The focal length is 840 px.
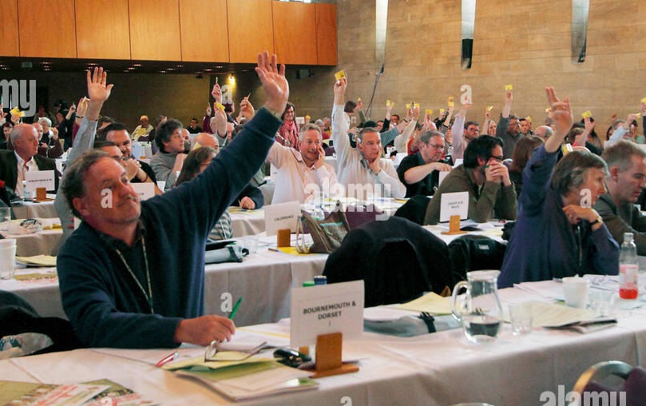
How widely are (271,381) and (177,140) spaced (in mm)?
5558

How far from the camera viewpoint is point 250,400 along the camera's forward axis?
2022 millimetres

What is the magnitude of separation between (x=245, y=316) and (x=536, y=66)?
11.9m

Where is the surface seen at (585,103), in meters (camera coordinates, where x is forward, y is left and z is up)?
(14.10, -4.43, 1.68)

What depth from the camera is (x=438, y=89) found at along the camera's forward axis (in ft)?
56.2

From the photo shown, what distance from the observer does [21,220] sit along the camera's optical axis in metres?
5.34

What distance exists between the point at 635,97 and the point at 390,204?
8.23m

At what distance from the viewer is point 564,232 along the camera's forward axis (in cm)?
370

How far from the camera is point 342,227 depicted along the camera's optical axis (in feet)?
15.7

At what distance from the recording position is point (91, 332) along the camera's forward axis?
251cm

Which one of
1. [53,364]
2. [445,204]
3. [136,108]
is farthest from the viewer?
[136,108]

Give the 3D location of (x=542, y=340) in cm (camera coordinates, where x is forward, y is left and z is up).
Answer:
(260, -69, -43)

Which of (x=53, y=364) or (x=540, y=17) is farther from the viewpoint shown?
(x=540, y=17)

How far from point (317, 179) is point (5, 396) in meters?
4.95

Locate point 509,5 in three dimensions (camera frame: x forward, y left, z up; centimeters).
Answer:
(1549, -343, 363)

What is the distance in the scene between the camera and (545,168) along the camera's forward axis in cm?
382

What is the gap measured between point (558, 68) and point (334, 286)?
43.4 feet

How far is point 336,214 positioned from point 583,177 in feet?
5.24

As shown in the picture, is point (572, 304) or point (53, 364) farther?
point (572, 304)

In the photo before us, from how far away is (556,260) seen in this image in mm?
3691

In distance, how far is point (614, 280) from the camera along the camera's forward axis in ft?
11.5

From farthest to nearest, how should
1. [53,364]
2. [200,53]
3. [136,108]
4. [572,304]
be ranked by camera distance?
[136,108] → [200,53] → [572,304] → [53,364]
